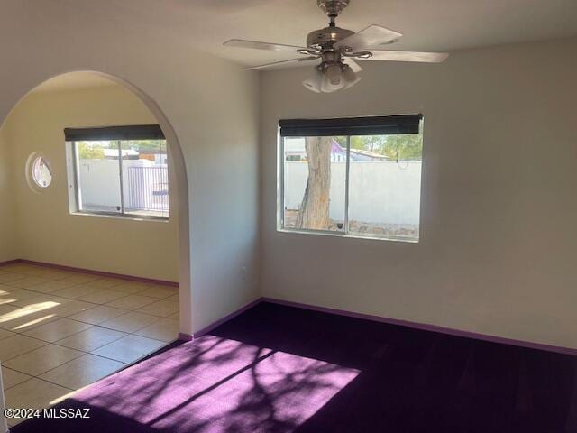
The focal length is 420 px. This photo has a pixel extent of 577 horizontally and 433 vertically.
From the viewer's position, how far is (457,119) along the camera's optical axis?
366 cm

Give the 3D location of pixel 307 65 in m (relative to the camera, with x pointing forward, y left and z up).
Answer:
(4.08, -0.19, 1.46)

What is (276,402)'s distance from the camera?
2.77m

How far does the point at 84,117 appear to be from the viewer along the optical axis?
560 centimetres

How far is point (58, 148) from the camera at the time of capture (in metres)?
5.92

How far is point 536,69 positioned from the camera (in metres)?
3.36

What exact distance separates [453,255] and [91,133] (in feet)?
15.3

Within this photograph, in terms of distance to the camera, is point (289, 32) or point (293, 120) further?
point (293, 120)

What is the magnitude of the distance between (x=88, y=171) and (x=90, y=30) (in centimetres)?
351

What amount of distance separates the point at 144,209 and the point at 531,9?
15.1 feet

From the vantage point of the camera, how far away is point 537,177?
11.3 ft

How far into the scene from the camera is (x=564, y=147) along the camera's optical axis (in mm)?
3330

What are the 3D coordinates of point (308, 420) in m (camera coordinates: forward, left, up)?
(2.58, -0.12, -1.25)

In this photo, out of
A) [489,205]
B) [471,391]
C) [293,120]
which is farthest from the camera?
[293,120]

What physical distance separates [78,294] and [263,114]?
3.02 m

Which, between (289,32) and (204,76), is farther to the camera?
(204,76)

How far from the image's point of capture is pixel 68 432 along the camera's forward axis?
8.04 ft

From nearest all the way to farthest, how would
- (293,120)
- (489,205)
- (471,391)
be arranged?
(471,391) < (489,205) < (293,120)

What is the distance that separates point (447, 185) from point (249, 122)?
6.70ft

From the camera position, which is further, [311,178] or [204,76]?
[311,178]

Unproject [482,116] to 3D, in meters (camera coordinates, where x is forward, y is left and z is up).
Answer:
(3.57, -1.65, 0.84)

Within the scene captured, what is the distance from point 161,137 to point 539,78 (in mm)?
3881

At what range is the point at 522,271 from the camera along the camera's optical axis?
11.7 ft
